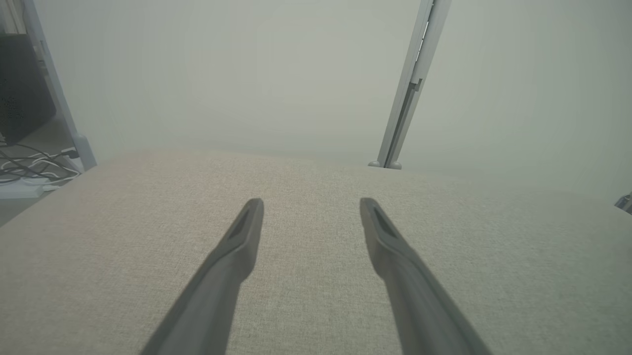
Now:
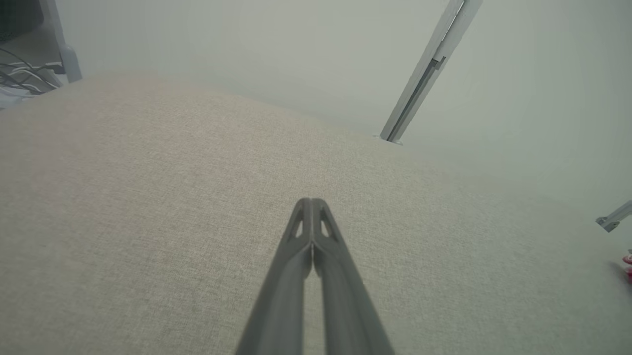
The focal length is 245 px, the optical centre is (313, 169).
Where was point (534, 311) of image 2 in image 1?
[557, 317]
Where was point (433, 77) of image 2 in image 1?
[414, 99]
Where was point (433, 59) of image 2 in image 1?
[411, 82]
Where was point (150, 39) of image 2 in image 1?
[152, 115]
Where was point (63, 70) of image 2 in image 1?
[77, 154]
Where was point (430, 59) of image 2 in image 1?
[408, 83]
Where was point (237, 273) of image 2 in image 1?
[250, 331]
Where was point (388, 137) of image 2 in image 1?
[385, 162]
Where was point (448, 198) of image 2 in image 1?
[449, 215]
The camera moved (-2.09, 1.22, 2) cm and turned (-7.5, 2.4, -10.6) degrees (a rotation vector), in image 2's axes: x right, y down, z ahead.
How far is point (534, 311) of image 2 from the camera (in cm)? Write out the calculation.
In image 1: (557, 317)
Lens distortion: too large to triangulate
Depth by eye: about 22.7 cm
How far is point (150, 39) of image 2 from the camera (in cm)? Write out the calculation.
In image 1: (152, 115)
Lens distortion: small
Corrected for the turn = (152, 115) rotated by (7.5, -2.4, 10.6) degrees = (146, 46)
Shift in y = 46 - 39 = 7 px, too small to triangulate
Depth by eye: about 61.5 cm
